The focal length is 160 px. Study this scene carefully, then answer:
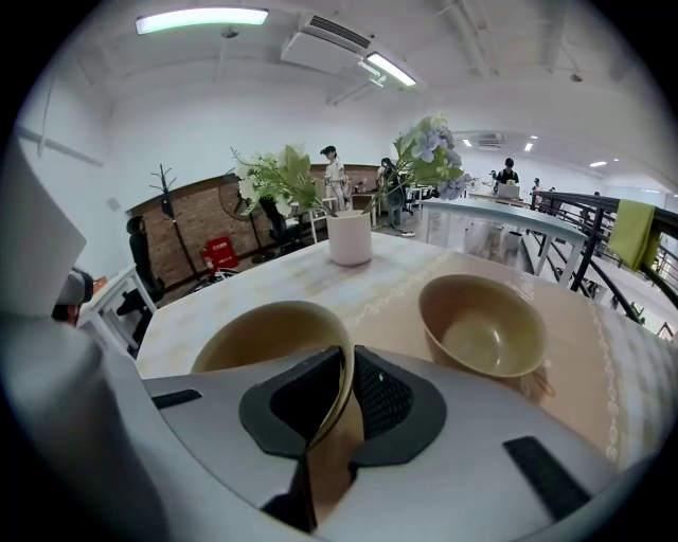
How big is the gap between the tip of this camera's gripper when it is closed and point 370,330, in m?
0.064

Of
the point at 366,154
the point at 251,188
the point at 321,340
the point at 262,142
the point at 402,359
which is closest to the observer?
the point at 402,359

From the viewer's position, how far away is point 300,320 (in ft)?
0.437

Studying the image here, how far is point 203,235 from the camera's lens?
1.948 m

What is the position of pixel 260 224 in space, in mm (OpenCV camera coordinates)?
(-1412, -740, 2358)

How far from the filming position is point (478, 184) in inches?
124.06

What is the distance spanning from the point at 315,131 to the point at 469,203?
9.529ft

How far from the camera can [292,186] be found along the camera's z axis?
0.266 meters

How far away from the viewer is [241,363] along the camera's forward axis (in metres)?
0.121

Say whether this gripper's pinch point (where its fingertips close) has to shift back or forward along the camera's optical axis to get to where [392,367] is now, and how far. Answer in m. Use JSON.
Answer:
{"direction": "back", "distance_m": 0.033}

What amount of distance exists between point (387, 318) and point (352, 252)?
14.1 cm

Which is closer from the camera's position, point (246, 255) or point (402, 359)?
point (402, 359)

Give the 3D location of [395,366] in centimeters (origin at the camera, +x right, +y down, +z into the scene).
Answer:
(2.6, 5.1, 7.5)

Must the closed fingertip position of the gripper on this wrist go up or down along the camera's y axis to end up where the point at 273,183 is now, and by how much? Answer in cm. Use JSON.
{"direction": "up", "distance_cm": 20.9}

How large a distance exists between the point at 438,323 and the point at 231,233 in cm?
292.4

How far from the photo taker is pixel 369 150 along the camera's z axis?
10.530 ft

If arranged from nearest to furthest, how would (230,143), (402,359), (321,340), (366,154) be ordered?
(402,359) < (321,340) < (230,143) < (366,154)

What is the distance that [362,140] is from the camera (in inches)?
118.37

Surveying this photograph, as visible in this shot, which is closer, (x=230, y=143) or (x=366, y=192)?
(x=230, y=143)

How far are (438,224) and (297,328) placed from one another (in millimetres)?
2962

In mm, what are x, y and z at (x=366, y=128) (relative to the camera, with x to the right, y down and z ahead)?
(431, -3243, 2930)

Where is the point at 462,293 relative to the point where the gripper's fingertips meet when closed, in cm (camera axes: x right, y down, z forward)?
(13.0, -2.8, 4.2)

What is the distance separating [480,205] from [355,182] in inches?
117.58

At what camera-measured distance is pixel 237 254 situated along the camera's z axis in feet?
7.828

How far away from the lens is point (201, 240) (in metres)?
1.945

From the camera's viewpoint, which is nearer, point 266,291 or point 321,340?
point 321,340

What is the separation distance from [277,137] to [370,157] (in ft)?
7.061
